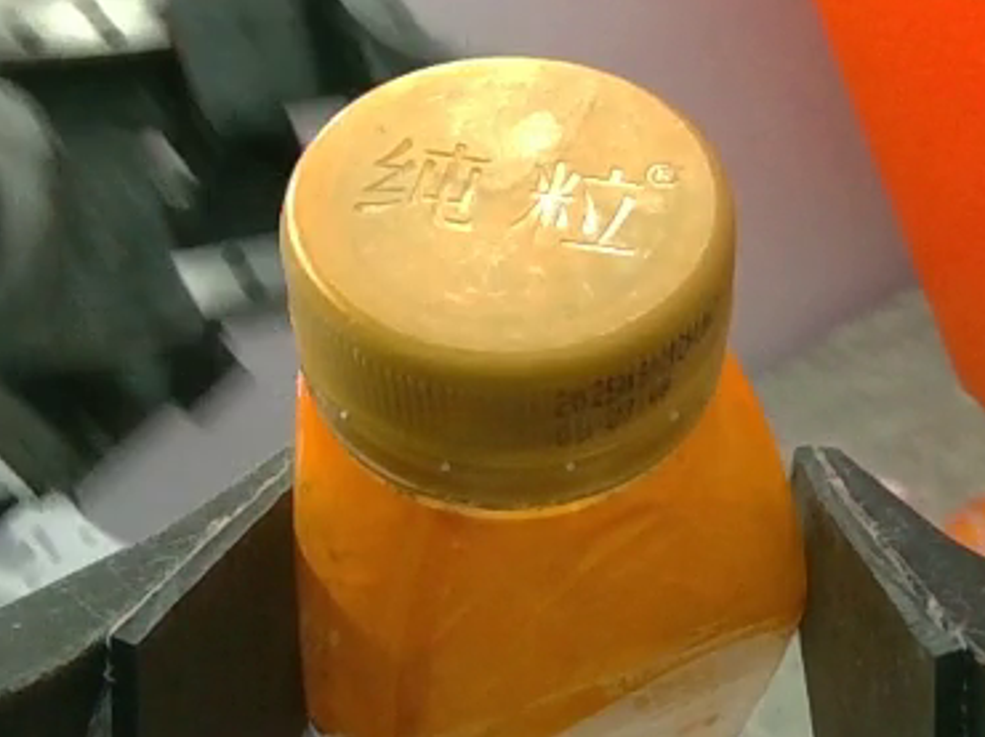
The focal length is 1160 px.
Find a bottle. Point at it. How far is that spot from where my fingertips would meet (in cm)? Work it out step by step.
Where the fingertips would meet: at (569, 473), depth: about 14.9 cm
Bottle: at (549, 557), depth: about 10.8 cm
Ahead = object depth - fingertip depth = 10.8 - 14.9 = -4.1 cm
Right of the fingertips: about 0.0 cm
Down from the fingertips: about 0.3 cm
Straight-line distance = sqrt(ahead^2 + right^2 + down^2) = sqrt((-4.1)^2 + 0.0^2 + 0.3^2) = 4.1 cm
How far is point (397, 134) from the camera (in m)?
0.107
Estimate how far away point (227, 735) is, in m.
0.105
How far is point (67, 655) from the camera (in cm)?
7.9
